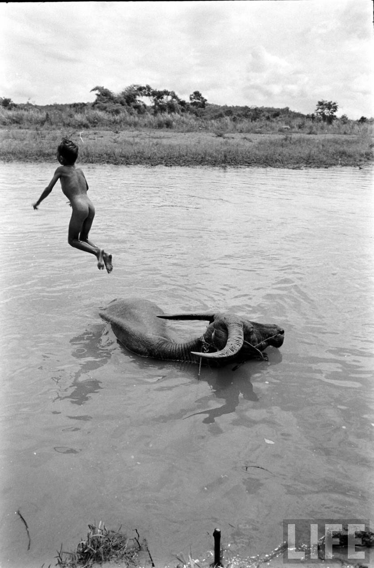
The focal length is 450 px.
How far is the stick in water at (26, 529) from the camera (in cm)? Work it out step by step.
Edge pixels: (18, 509), (30, 548)
Real span: about 20.1 cm
Span in the image = sqrt((30 - 18)^2 + (548 - 509)^2) = 41 px
Depth = focal length * real span / span in the image = 450 * 20.1 / 41 = 220.6 cm
